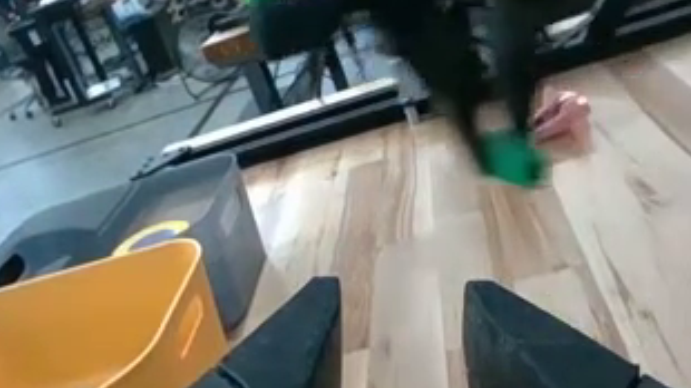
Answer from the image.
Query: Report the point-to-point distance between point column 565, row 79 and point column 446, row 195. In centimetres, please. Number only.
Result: 22.5
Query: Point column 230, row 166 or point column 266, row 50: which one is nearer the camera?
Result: point column 266, row 50
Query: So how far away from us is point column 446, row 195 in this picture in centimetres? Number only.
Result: 56.7
